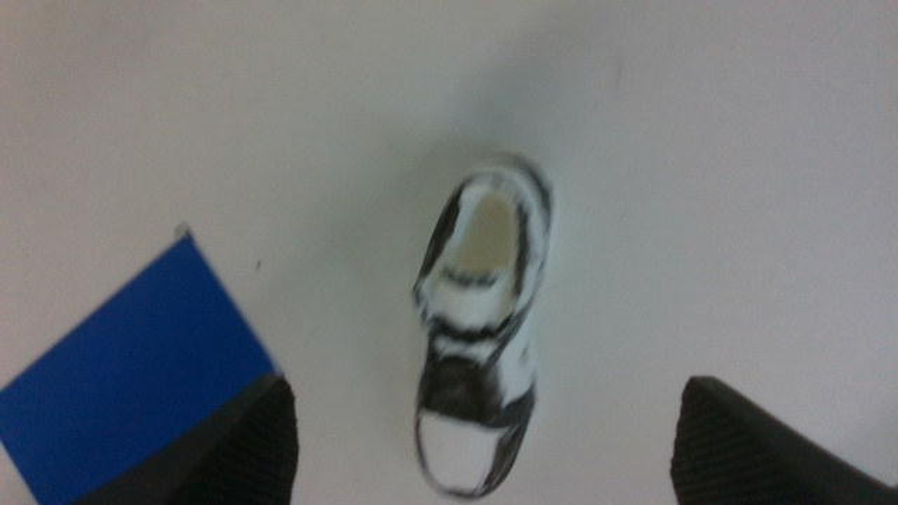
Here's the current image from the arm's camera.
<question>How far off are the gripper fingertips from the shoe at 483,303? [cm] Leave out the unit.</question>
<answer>12.2</answer>
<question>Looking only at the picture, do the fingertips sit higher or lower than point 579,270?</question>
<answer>lower</answer>
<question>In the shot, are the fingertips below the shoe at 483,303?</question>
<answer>yes</answer>
